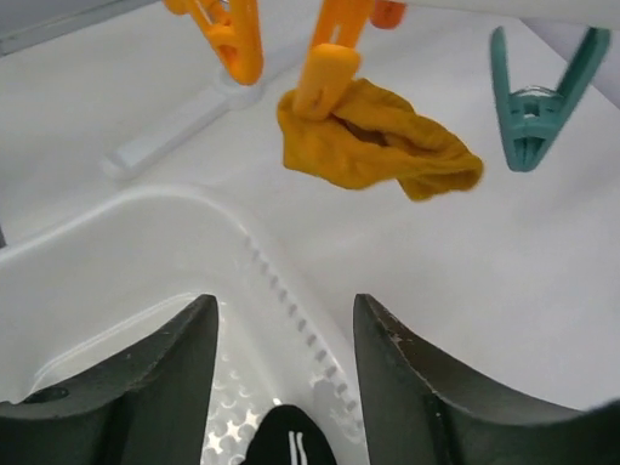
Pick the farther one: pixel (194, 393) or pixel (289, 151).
Pixel (289, 151)
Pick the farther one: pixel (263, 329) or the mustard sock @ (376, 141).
Pixel (263, 329)
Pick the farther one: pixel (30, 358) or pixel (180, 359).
Pixel (30, 358)
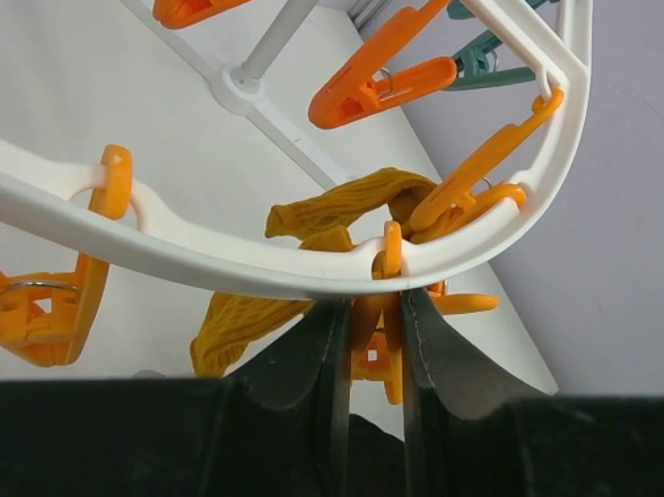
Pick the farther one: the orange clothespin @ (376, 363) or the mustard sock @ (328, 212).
The mustard sock
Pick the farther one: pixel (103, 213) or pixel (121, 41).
Pixel (121, 41)
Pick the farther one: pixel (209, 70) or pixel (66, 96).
Pixel (209, 70)
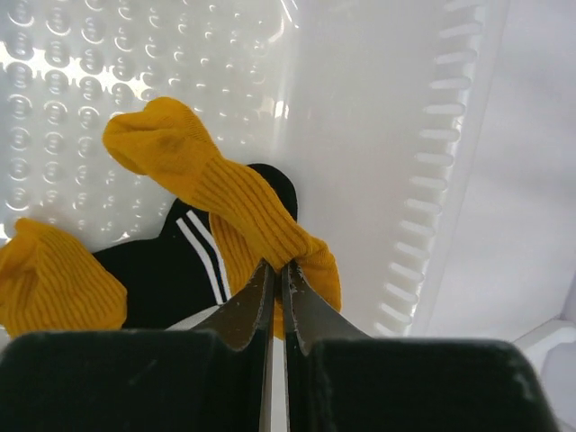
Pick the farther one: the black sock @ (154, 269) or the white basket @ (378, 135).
The black sock
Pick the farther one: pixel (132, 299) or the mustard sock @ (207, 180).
Pixel (132, 299)
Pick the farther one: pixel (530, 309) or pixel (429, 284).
Pixel (530, 309)
